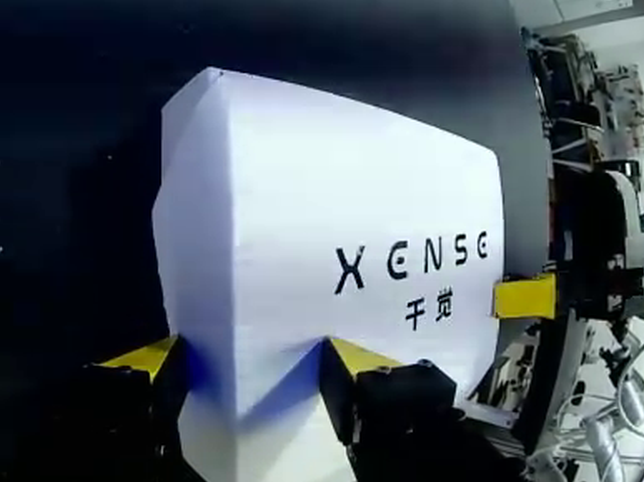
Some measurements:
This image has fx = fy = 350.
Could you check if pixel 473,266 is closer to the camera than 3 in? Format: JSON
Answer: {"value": false}
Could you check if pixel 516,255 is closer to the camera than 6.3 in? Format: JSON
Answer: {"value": false}
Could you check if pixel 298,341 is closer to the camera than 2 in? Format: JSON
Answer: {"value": false}
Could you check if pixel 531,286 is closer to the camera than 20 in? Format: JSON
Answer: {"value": true}
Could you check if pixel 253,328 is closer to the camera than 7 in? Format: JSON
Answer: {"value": true}
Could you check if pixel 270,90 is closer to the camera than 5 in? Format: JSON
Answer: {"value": true}
